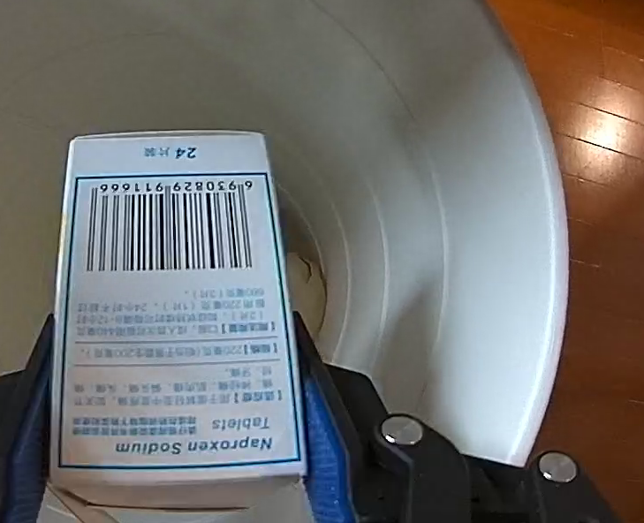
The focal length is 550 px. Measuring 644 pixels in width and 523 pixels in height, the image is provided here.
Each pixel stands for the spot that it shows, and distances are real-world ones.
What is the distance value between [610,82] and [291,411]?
3.381 ft

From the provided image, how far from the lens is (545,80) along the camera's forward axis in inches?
34.88

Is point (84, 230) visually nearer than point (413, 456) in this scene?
No

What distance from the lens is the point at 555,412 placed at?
0.840 m

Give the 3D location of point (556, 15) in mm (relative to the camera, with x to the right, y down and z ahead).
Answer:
(475, -437, 896)

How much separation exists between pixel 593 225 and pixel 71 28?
0.888 meters

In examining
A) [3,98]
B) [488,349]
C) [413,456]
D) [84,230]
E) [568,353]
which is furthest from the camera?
[568,353]

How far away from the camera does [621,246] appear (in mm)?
861

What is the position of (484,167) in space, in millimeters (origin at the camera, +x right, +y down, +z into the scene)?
(41, -22, 130)

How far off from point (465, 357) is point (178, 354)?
79mm

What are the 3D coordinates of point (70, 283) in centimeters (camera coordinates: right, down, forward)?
(-4.8, 0.5, 9.6)

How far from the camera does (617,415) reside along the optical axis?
0.828m

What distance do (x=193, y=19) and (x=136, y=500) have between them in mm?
176

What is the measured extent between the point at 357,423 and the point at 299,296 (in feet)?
0.738

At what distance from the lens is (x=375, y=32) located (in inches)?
5.98

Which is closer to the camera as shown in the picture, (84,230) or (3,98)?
(84,230)

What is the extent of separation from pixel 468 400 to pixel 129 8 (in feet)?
0.614

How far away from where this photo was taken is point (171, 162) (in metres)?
0.112

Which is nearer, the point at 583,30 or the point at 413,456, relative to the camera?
the point at 413,456

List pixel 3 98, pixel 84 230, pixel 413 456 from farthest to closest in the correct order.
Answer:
pixel 3 98, pixel 84 230, pixel 413 456

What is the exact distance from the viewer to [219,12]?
0.619 feet

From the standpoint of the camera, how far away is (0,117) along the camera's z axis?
0.701 feet

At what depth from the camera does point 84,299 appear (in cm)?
9.5
